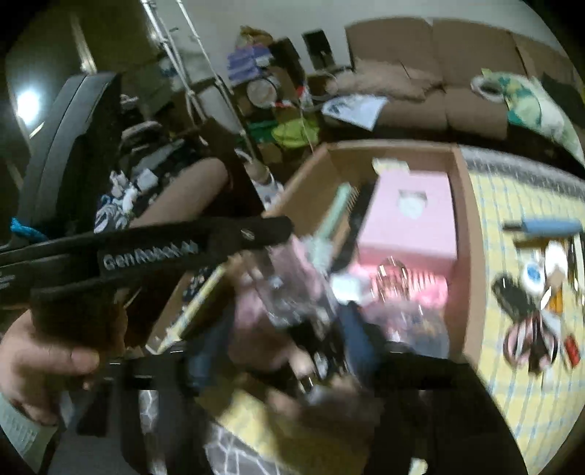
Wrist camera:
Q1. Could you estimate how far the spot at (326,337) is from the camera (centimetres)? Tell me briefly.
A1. The range from the camera to the spot at (326,337) is 16.2 centimetres.

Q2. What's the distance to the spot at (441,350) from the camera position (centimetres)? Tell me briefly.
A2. The spot at (441,350) appears at a camera distance of 12.0 centimetres.

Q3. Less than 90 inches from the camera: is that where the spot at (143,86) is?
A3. yes

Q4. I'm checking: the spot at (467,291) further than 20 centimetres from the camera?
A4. no

